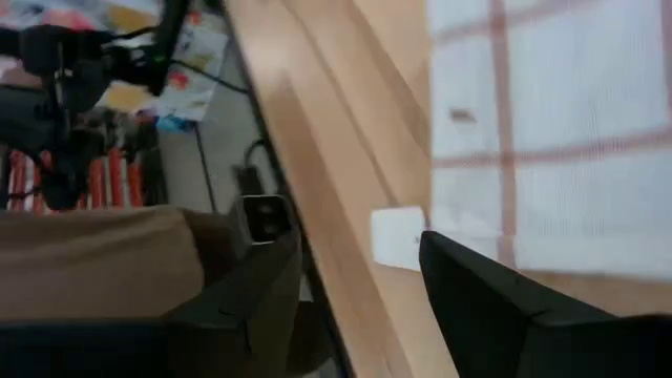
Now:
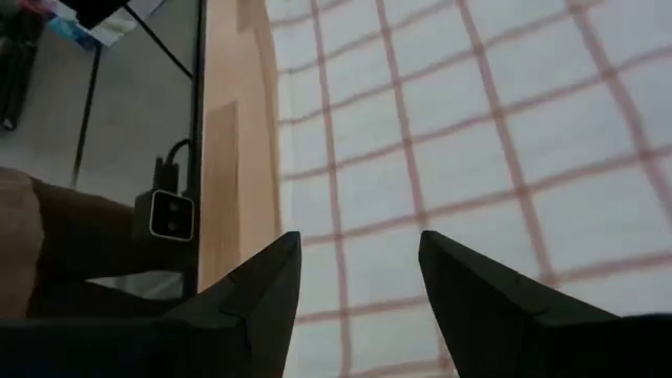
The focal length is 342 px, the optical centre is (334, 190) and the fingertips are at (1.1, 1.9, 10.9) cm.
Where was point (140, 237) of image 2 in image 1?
[241, 250]
